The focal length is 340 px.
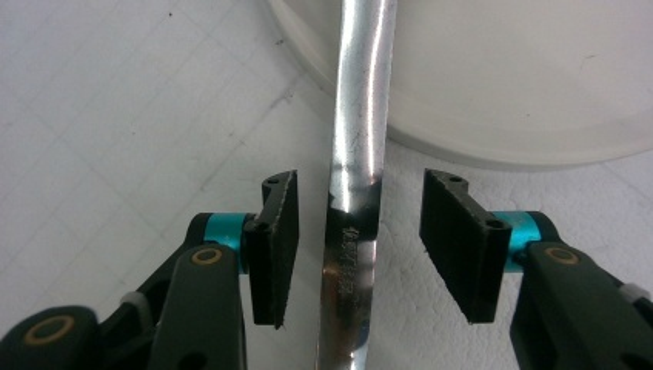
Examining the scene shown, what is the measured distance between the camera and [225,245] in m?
0.072

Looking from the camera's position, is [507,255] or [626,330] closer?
[626,330]

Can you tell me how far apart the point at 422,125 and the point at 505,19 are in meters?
0.046

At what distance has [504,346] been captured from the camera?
0.390 ft

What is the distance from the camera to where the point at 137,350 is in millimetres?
54

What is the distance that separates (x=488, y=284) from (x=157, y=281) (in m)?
0.069

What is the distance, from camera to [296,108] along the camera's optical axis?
12.9cm

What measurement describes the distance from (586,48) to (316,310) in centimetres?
13.0

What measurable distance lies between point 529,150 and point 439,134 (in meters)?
0.030

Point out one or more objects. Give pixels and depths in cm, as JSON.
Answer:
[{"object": "handle", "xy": [353, 232], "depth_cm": 8.9}]

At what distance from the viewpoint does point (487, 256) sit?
6.8cm

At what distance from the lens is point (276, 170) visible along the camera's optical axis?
128mm

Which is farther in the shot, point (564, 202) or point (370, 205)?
point (564, 202)

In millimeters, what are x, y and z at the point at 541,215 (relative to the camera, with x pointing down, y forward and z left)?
(7, 79, -51)

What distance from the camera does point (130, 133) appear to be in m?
0.133

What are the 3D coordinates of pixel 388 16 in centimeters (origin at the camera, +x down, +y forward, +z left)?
(-4.6, 9.1, -1.7)

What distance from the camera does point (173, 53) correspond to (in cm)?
13.4

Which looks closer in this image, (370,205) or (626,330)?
(626,330)
